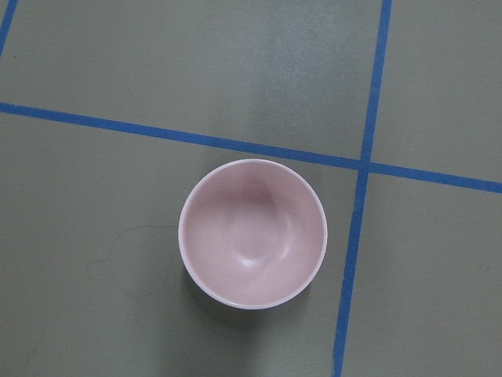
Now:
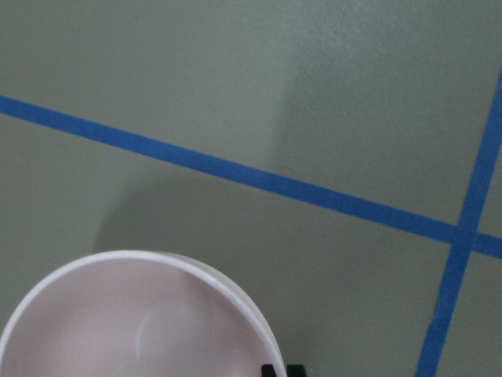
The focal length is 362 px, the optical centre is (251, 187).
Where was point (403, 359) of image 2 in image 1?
[341, 235]
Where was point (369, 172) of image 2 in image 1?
[310, 137]
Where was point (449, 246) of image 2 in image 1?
[357, 171]
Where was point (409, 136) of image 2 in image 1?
[328, 117]
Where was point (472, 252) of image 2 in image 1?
[369, 172]
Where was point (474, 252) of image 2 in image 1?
[370, 172]
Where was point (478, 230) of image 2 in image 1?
[371, 161]
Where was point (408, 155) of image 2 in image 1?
[329, 127]
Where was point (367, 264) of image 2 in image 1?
[315, 186]
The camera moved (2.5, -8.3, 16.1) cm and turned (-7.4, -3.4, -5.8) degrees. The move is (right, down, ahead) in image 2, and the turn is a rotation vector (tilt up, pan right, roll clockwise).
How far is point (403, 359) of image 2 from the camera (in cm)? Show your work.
Match in image 1: (341, 235)
Lens distortion: small
Corrected for the turn = (341, 235) rotated by (7.4, 3.4, 5.8) degrees = (360, 198)
Shift in y = 198 - 359 = -161 px
Pixels from centre = 198 - 187 = 11 px
Depth = (focal length × move down - pixels from centre × move ahead) / shift = (362 × (-8.3) - 11 × 16.1) / (-161) = (-3004.6 - 177.1) / (-161) = -3181.7 / (-161) = 19.8 cm
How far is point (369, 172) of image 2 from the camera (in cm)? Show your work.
Match in image 1: (310, 137)
Lens distortion: small
Corrected for the turn = (310, 137) rotated by (7.4, 3.4, 5.8) degrees = (342, 95)
Shift in y = 95 - 172 = -77 px
Pixels from centre = 95 - 187 = -92 px
Depth = (focal length × move down - pixels from centre × move ahead) / shift = (362 × (-8.3) - (-92) × 16.1) / (-77) = (-3004.6 - (-1481.2)) / (-77) = -1523.4 / (-77) = 19.8 cm
